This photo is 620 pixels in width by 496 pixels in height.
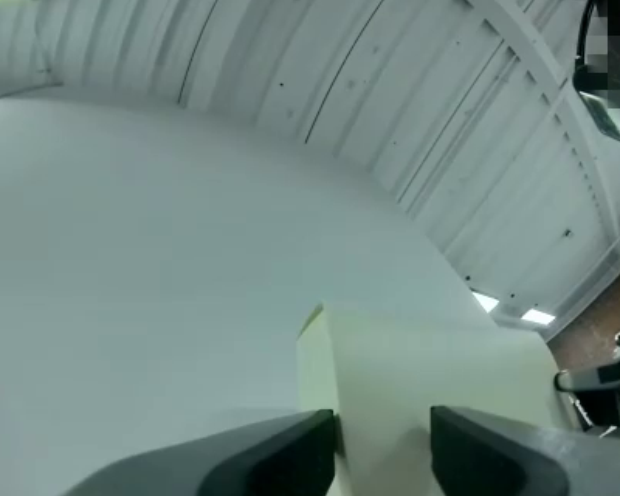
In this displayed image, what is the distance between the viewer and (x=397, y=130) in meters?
1.324

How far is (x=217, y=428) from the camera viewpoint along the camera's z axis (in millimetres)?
149

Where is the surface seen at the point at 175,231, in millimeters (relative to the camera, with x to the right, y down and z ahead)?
(-188, -27, 330)

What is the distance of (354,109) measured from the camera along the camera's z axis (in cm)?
126.0

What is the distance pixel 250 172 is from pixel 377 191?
0.616 meters

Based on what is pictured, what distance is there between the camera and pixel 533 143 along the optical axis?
4.225ft

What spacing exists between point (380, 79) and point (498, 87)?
828 mm

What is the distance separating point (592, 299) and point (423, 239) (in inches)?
189.74

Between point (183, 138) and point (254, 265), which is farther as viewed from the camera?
point (183, 138)

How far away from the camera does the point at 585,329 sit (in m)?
2.154

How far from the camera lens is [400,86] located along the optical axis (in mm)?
1182

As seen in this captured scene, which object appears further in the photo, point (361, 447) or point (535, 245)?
point (535, 245)

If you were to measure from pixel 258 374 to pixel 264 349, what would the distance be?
1.11 inches

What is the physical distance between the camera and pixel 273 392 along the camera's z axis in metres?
0.186

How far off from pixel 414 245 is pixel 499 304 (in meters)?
2.920

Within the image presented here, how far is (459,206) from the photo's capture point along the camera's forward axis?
5.273 feet

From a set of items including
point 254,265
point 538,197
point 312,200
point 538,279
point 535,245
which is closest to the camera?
point 254,265

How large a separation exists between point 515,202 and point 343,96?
169.9cm

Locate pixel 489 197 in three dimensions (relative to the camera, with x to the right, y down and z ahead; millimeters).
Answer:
(1420, -481, 1560)

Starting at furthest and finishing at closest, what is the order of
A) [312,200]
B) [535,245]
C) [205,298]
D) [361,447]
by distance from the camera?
[535,245] > [312,200] > [205,298] > [361,447]

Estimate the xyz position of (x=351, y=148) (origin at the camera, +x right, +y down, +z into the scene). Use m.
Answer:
(0.223, -0.607, 1.379)

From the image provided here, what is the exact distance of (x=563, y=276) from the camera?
2.215 meters

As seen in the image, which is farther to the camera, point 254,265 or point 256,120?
point 256,120
